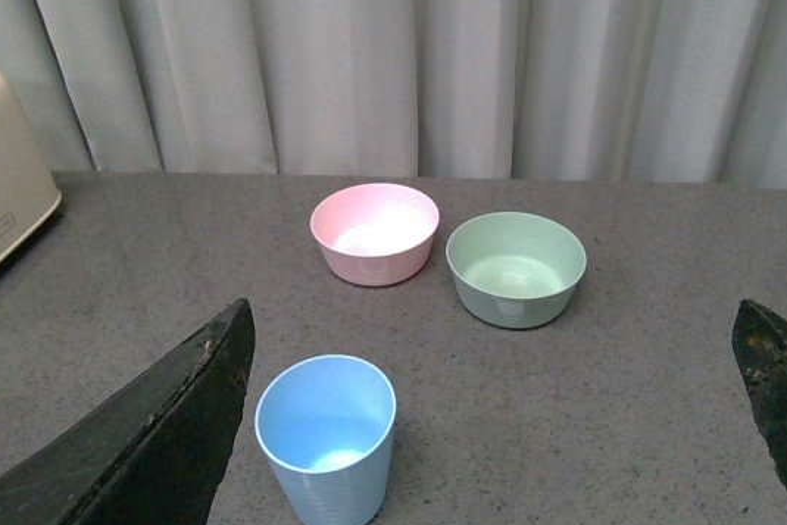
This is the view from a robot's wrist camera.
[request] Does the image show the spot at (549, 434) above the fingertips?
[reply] No.
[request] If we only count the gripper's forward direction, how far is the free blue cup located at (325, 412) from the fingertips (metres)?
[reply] Ignoring sideways offset, the free blue cup located at (325, 412) is ahead of the fingertips along the tool axis by 0.172 metres.
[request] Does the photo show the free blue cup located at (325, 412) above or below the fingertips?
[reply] The free blue cup located at (325, 412) appears below the fingertips in the photo.
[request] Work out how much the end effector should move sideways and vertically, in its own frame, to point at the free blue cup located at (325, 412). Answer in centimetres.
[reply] The alignment correction needed for the free blue cup located at (325, 412) in the gripper's frame is 7.7 centimetres to the left and 24.2 centimetres down.
